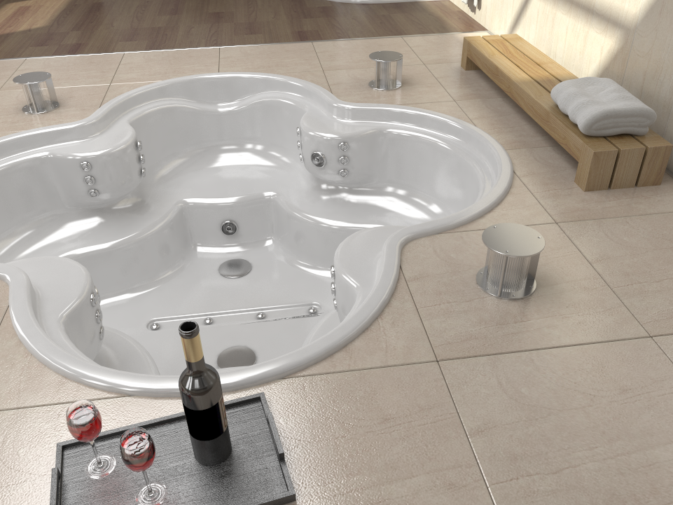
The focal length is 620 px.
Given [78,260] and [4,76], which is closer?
[78,260]

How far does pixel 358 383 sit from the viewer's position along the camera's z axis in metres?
1.31

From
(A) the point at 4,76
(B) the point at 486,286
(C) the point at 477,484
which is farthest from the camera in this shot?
(A) the point at 4,76

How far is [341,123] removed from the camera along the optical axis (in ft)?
8.48

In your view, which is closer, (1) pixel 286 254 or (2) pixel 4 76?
(1) pixel 286 254

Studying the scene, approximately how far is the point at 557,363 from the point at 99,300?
1.28 metres

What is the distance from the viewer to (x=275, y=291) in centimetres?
262

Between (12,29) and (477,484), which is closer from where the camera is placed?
(477,484)

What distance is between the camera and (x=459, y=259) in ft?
5.51

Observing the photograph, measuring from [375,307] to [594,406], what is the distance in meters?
0.52

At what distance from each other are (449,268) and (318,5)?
3003 mm

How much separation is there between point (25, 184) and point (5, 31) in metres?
1.82

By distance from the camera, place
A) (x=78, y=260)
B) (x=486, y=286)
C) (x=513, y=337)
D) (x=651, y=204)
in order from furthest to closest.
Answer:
(x=78, y=260) > (x=651, y=204) > (x=486, y=286) > (x=513, y=337)

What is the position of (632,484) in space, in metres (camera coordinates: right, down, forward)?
(0.52, 0.41, 1.10)

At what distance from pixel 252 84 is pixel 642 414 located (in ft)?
7.44

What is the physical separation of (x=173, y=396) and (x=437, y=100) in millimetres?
1833

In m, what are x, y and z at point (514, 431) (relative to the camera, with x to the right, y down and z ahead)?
(0.34, 0.35, 1.20)

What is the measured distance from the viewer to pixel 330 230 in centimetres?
262

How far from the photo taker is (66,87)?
2.87 meters

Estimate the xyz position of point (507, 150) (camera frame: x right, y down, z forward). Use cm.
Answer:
(61, -37, 224)

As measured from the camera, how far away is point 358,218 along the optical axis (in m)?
2.62

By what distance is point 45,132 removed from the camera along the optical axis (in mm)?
2409

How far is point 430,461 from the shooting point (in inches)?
45.0
